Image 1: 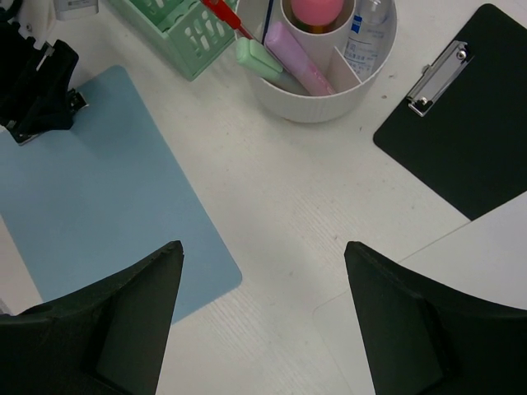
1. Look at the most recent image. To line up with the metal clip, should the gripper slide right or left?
right
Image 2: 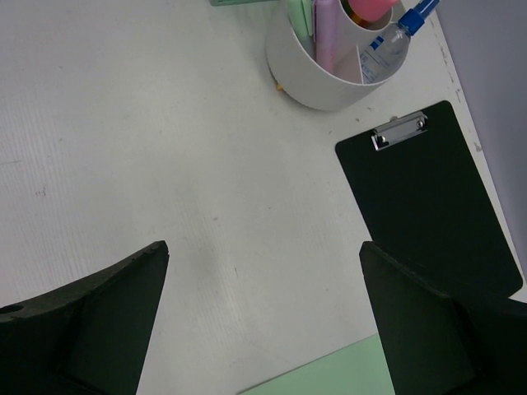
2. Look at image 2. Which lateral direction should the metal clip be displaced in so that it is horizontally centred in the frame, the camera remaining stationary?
left
